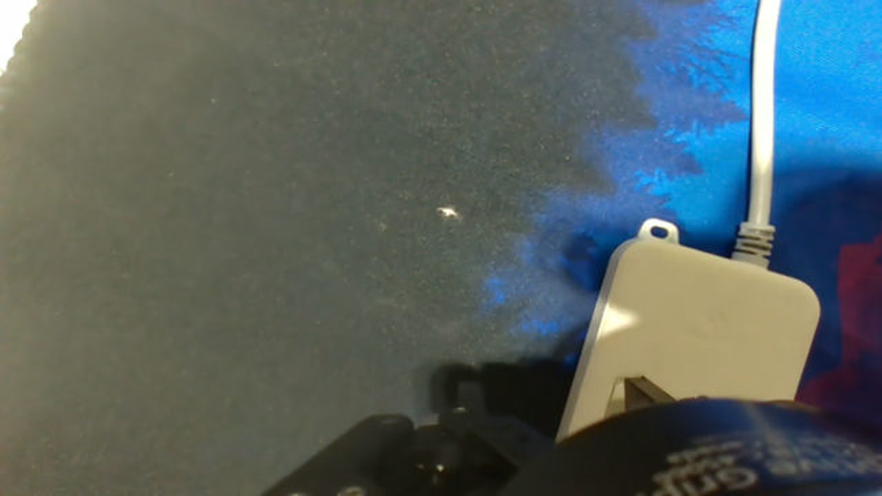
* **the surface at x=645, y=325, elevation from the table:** 2.0 cm
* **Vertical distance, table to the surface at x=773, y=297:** 2.1 cm
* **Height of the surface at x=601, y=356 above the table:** 2.0 cm
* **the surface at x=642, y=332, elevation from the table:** 2.0 cm
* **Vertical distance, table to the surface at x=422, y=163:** 0.0 cm
